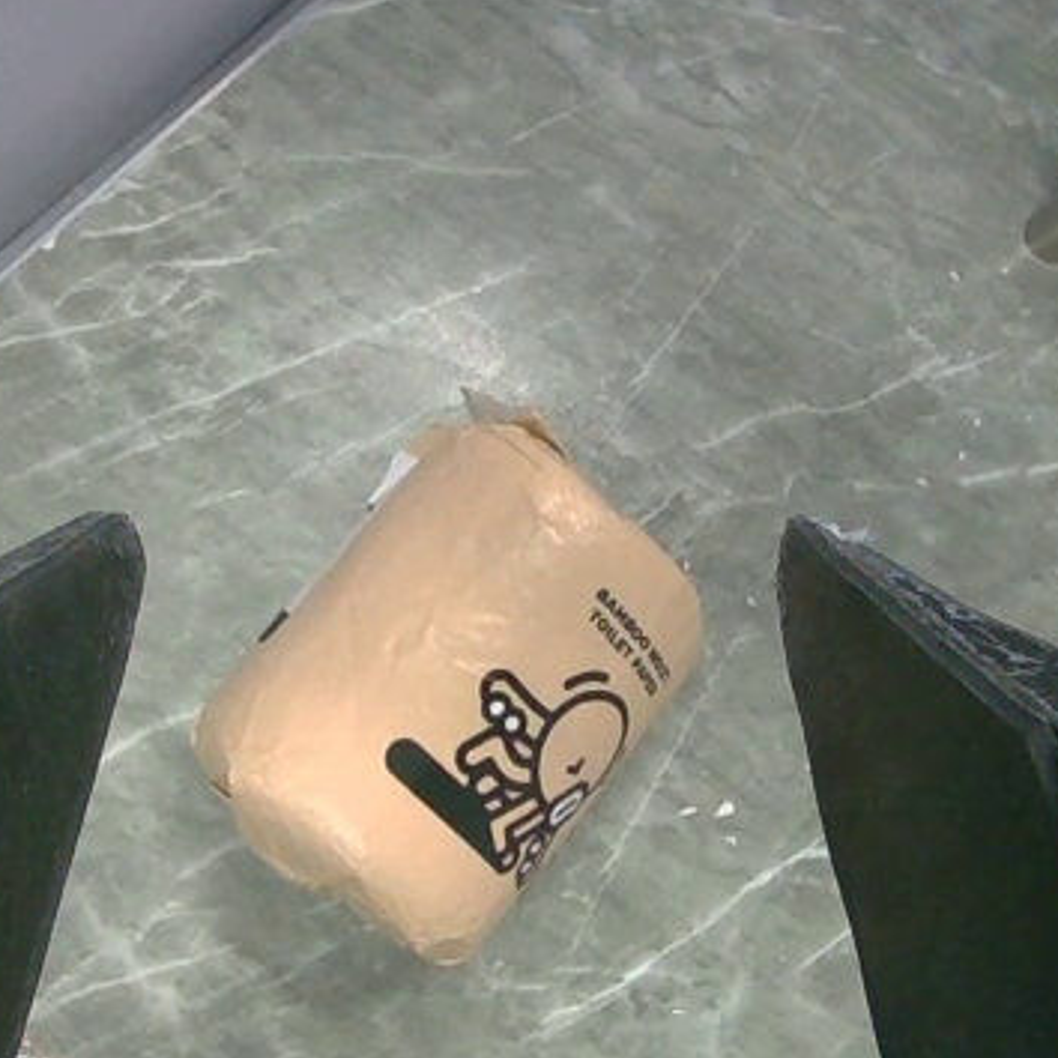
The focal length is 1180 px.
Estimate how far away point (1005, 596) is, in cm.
43.6
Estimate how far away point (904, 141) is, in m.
0.484
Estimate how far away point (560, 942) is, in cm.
38.0
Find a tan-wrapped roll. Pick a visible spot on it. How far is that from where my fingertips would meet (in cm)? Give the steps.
Where the fingertips would meet: pixel (511, 547), depth: about 14.9 cm
Tan-wrapped roll: pixel (407, 742), depth: about 28.8 cm
Ahead = object depth - fingertip depth = 28.8 - 14.9 = 13.9 cm
Right of the fingertips: about -2.4 cm
Down from the fingertips: about 6.6 cm
Straight-line distance = sqrt(ahead^2 + right^2 + down^2) = sqrt(13.9^2 + (-2.4)^2 + 6.6^2) = 15.6 cm
